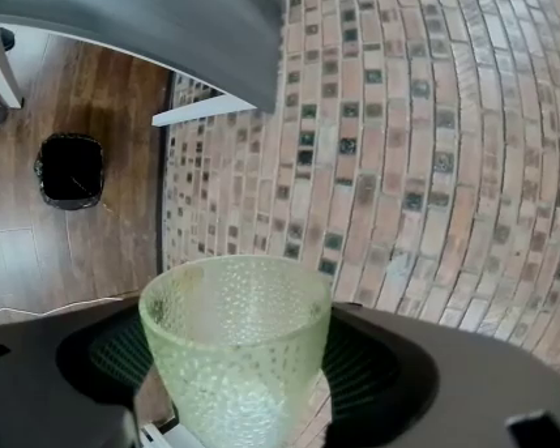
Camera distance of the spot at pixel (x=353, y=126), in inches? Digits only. 19.1
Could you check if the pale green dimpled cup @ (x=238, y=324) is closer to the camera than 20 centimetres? yes
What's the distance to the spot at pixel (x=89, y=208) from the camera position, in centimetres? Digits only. 70.3
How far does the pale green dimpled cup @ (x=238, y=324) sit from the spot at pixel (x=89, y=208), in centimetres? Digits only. 110.7
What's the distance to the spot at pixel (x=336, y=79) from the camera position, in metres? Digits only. 0.475
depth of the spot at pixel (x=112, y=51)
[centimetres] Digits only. 53.5
